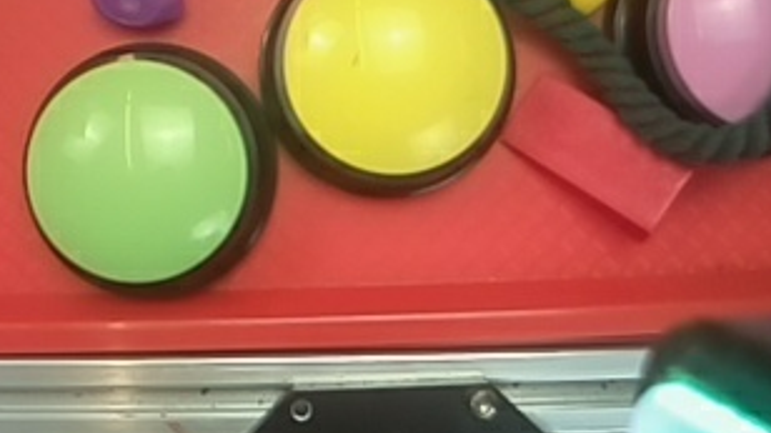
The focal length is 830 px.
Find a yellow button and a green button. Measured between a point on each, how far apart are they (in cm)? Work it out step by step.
Yellow button: at (389, 63), depth ≈ 25.7 cm
Green button: at (143, 166), depth ≈ 25.4 cm
Gap in the image plane ≈ 8.2 cm
Depth gap = 25.7 - 25.4 = 0.3 cm
Straight-line distance = sqrt(gap in the image plane^2 + depth gap^2) = sqrt(8.2^2 + 0.3^2) = 8.2 cm
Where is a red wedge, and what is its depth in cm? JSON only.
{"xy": [602, 156], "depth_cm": 28.1}
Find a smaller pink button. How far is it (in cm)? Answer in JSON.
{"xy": [747, 23], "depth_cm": 26.0}
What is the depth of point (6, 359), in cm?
28.5
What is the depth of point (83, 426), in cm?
28.5
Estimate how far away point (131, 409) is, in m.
0.29
